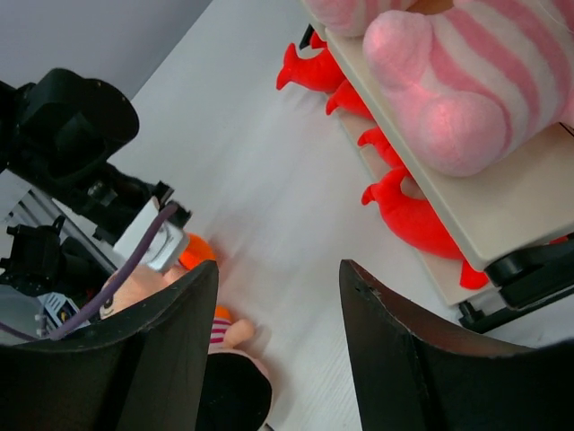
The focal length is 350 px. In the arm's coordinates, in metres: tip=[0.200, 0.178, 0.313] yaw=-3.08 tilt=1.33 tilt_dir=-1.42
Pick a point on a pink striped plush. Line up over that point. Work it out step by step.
Pink striped plush: pixel (475, 76)
Spot straight below the gripper: (367, 340)
Error right in the picture ≈ 0.093 m
Error up in the picture ≈ 0.080 m
Picture right, in the arm's axes = (cos(yaw), sin(yaw)) = (cos(-3.08), sin(-3.08)) = (-0.998, -0.062)
Picture up, in the arm's axes = (-sin(yaw), cos(yaw)) = (0.062, -0.998)
Move = error right * picture right + error up * picture up = 0.093 * (-0.998, -0.062) + 0.080 * (0.062, -0.998) = (-0.088, -0.086) m
Goal = tip + move = (0.200, 0.178) + (-0.088, -0.086) = (0.112, 0.092) m
Distance to move = sqrt((-0.088)^2 + (-0.086)^2) = 0.123 m
Lined up before the move (within 0.02 m)? 0.123 >= 0.02, so no
